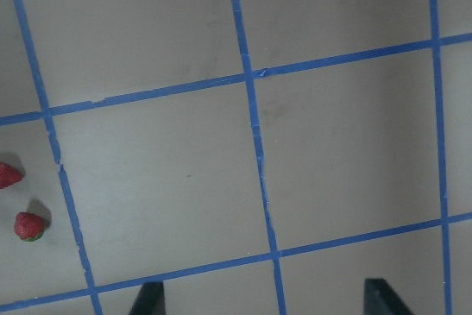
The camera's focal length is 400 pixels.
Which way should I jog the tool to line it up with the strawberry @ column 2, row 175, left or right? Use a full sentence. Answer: Relative to the end effector, the strawberry @ column 2, row 175 falls on the left.
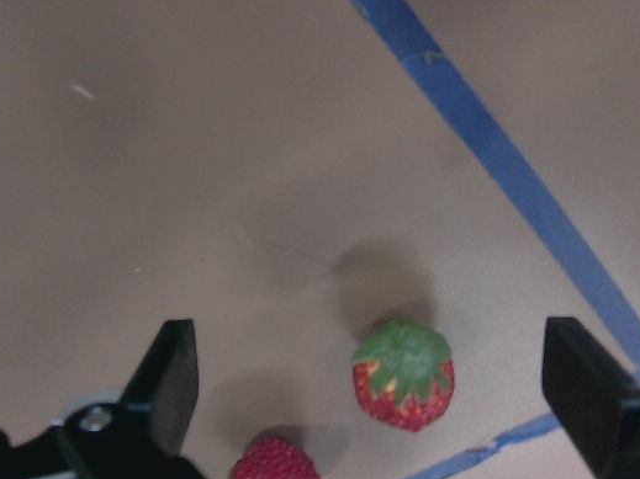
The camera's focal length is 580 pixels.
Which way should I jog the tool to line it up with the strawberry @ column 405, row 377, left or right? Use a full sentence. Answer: Relative to the end effector, the strawberry @ column 405, row 377 falls on the right.
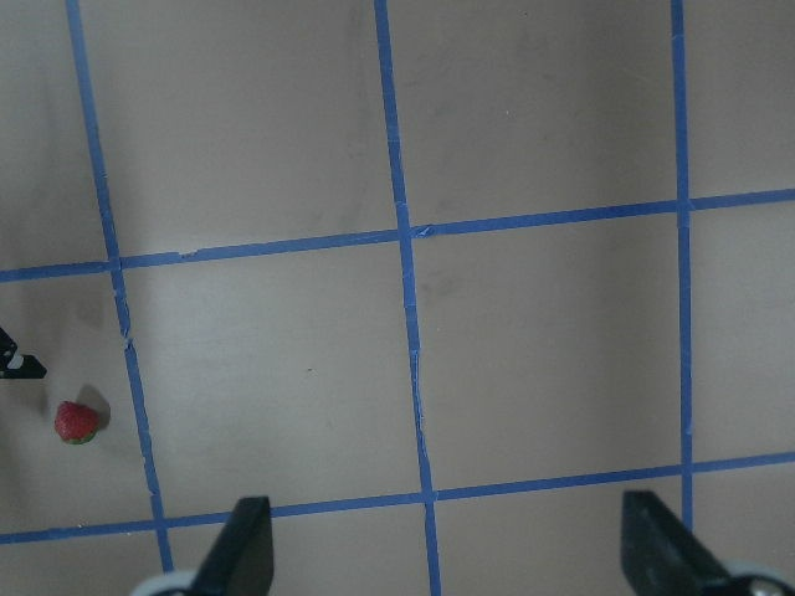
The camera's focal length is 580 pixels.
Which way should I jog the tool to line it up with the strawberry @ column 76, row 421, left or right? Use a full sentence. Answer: Relative to the end effector, the strawberry @ column 76, row 421 falls on the left.
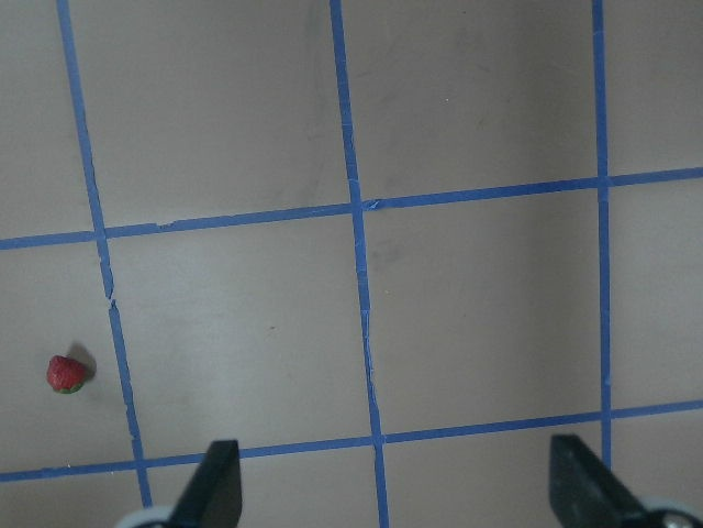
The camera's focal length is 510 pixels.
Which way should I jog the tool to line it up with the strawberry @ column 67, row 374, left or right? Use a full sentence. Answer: Relative to the end effector, the strawberry @ column 67, row 374 falls on the left.
